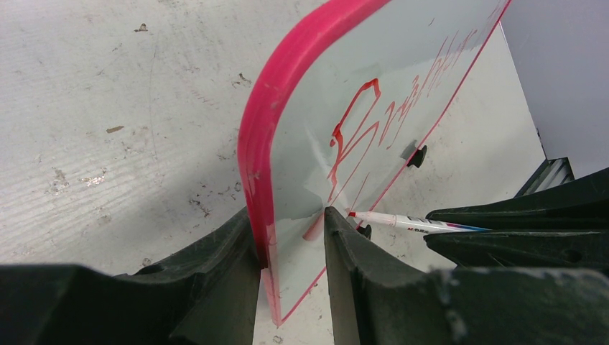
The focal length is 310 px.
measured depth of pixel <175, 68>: 274 mm
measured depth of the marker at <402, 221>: 220 mm
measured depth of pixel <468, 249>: 211 mm
